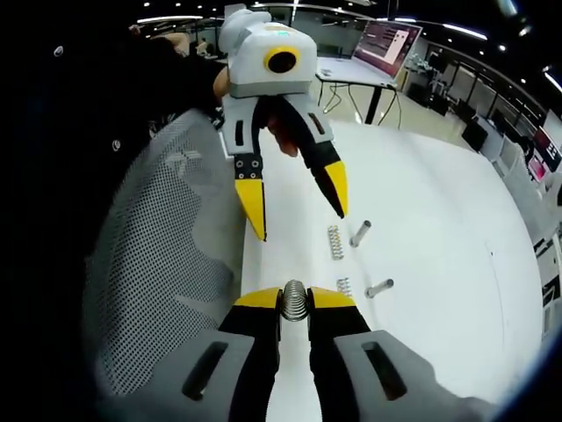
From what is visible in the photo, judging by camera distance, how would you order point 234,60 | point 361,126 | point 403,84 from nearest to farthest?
point 234,60, point 361,126, point 403,84

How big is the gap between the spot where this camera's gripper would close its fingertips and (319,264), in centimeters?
14.0

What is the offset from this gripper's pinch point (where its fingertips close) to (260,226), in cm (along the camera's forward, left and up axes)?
(1.6, 2.5, 4.8)

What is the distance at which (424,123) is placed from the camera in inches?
98.49

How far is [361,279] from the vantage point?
24.2 centimetres

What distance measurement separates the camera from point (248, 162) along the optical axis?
139mm

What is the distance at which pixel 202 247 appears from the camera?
229 millimetres

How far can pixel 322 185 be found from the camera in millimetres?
168

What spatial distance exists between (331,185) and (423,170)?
0.43 metres

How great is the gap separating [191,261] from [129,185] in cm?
11.9

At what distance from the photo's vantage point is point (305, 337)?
0.638ft

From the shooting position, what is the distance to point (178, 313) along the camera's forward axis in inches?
6.23

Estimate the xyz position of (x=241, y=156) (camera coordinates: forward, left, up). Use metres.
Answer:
(0.138, 0.036, 0.040)

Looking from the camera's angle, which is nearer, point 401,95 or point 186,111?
point 186,111

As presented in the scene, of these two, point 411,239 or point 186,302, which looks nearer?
point 186,302

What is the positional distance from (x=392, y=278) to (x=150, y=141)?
1.245ft

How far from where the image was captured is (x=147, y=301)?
0.426 ft

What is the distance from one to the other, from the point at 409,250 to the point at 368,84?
18.63 inches

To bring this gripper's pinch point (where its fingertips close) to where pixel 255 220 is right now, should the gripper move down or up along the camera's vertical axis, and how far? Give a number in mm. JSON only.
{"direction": "up", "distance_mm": 53}

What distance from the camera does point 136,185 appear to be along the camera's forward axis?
0.15 m

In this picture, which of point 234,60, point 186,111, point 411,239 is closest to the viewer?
point 234,60

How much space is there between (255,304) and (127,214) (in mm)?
157

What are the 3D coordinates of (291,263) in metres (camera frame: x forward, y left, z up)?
(0.259, -0.006, -0.079)

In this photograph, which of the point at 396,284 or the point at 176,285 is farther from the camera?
the point at 396,284

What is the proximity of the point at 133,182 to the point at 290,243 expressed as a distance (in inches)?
8.98

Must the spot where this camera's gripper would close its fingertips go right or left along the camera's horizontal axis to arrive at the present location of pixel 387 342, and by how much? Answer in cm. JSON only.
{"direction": "right", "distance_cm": 3.1}

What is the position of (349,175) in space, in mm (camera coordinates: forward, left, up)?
(374, -131, 69)
